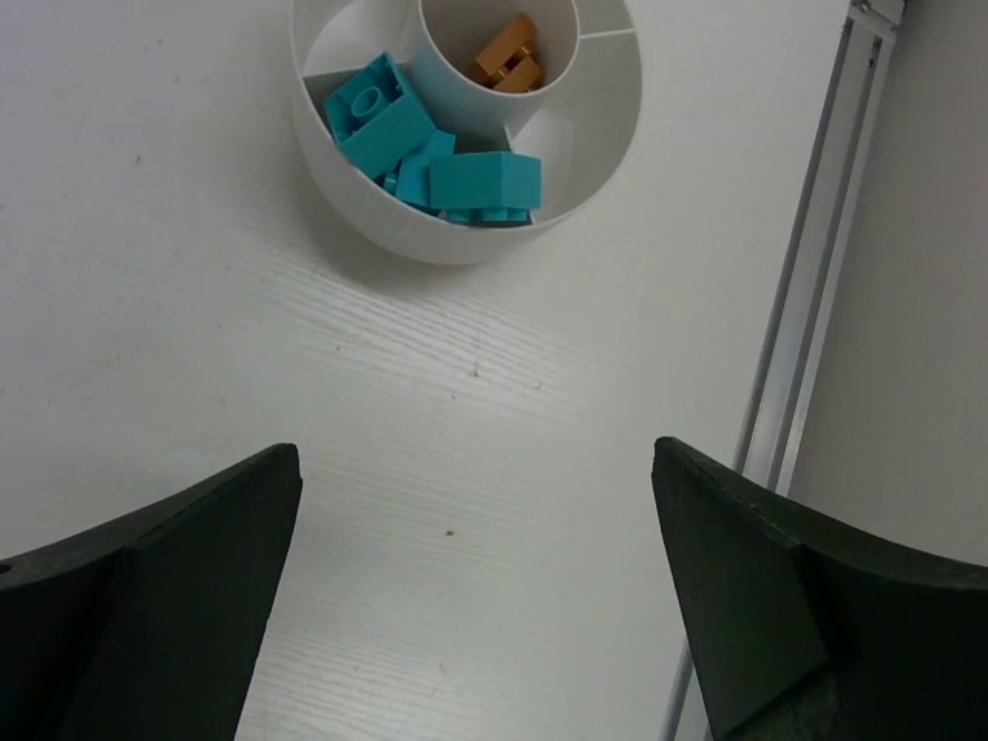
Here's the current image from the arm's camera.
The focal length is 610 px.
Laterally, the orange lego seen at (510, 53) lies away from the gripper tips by 1.1 cm right.
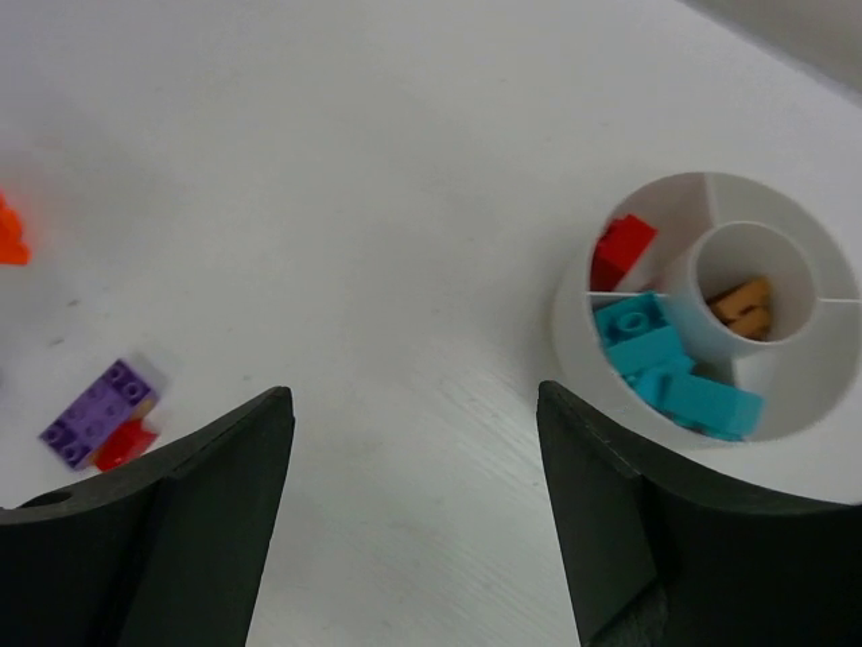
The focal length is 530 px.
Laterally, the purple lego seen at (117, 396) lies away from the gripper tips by 18.5 cm left.
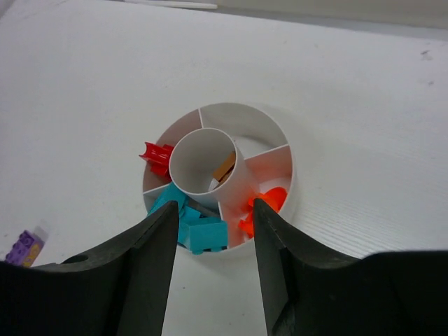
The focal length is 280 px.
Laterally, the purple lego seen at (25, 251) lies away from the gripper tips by 27.8 cm left.
